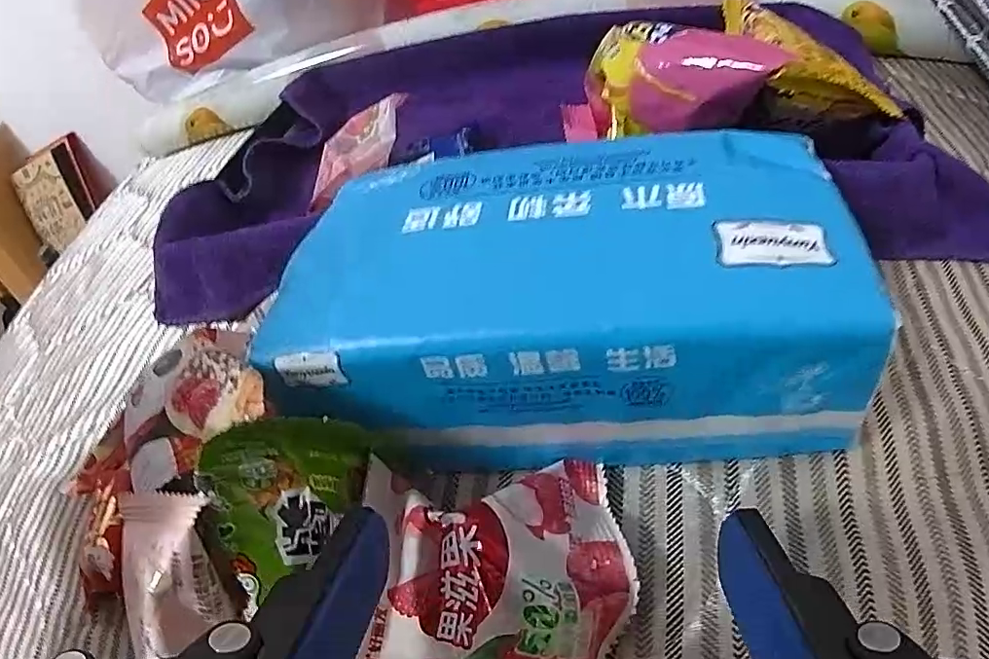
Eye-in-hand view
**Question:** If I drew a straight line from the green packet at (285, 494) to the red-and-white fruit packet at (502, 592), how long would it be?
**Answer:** Close to 5 cm.

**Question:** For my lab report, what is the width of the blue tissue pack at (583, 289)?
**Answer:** Around 9 cm across.

